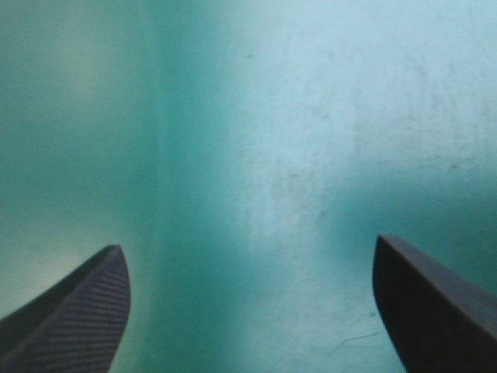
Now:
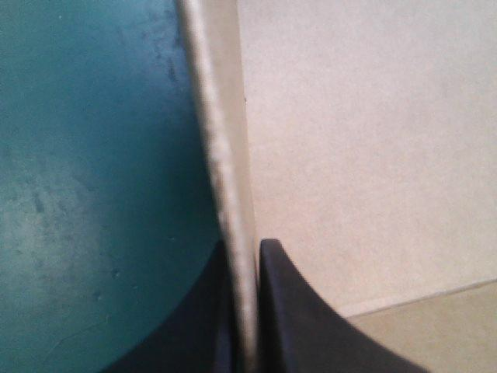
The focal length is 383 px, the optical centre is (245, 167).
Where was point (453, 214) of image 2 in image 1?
out of view
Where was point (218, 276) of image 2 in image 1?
on the gripper
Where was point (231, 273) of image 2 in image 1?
on the gripper
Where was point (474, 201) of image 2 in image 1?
out of view
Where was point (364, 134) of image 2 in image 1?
out of view
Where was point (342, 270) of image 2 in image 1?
out of view
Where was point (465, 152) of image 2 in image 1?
out of view
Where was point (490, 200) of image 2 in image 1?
out of view
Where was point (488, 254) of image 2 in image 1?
out of view
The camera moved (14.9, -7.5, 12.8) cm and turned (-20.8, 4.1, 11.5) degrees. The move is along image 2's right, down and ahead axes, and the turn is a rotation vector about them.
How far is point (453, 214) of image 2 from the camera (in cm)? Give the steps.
Match in image 1: out of view, so can't triangulate
Depth by eye ~ 19.5 cm
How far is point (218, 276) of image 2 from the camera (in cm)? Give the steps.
Match in image 1: it moves with the camera, so can't triangulate
Depth by eye ~ 9.3 cm
